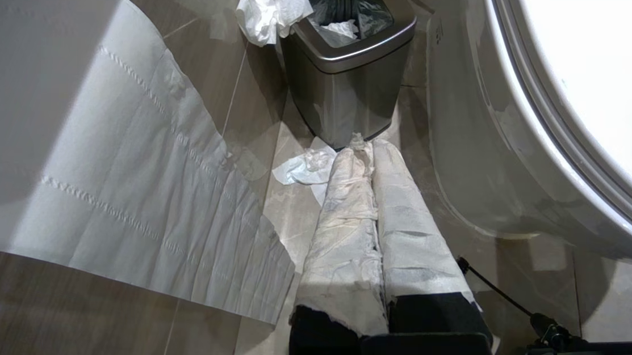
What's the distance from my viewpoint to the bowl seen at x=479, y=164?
56.1 centimetres

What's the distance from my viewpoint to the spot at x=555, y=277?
67.1 centimetres

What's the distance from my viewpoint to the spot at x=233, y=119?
54.4 centimetres

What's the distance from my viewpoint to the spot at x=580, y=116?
28.9 centimetres

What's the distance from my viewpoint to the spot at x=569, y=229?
38.1 centimetres

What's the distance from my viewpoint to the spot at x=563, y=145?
30.5 centimetres

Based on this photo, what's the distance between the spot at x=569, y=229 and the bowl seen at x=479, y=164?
19.7 centimetres

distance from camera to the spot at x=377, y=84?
61.1 centimetres

